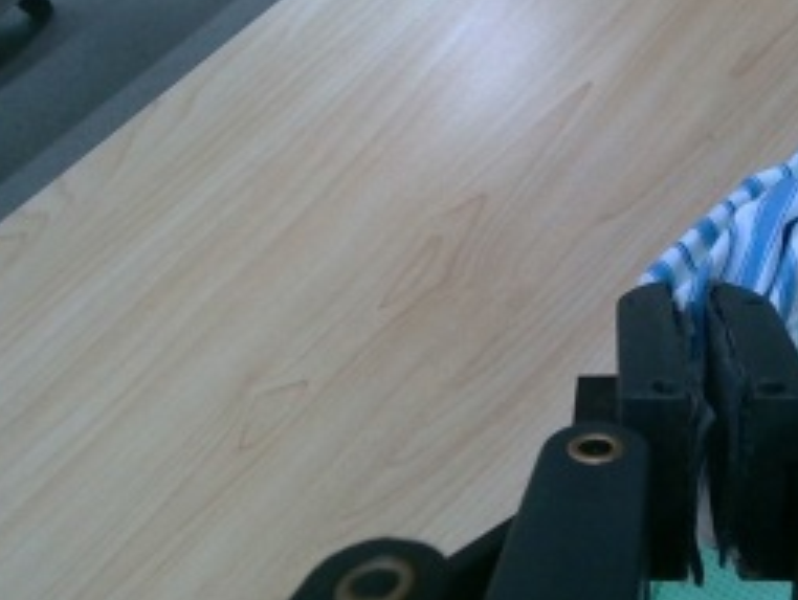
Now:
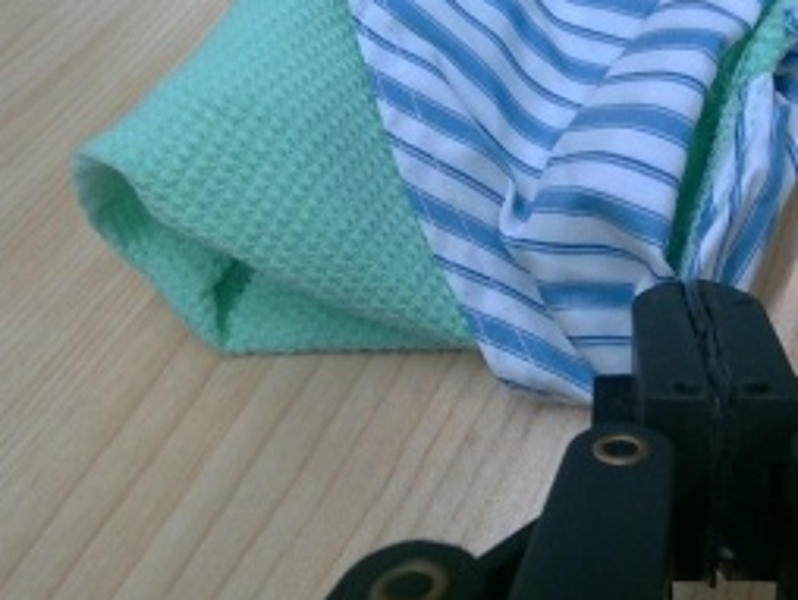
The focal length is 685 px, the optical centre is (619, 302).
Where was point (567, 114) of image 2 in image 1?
out of view
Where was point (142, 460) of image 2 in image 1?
out of view
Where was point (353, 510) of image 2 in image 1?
out of view
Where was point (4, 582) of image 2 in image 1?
out of view
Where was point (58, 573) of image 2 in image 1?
out of view
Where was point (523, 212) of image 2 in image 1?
out of view
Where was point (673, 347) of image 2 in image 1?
on the gripper
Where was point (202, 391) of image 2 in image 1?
out of view
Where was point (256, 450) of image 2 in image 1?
out of view
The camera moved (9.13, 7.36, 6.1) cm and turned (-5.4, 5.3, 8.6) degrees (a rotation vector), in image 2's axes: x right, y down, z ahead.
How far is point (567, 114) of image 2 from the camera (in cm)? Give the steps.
Same point in image 1: out of view, so can't triangulate
Depth ≈ 13.6 cm
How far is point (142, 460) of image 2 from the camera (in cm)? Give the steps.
Same point in image 1: out of view, so can't triangulate
Depth ≈ 13.3 cm
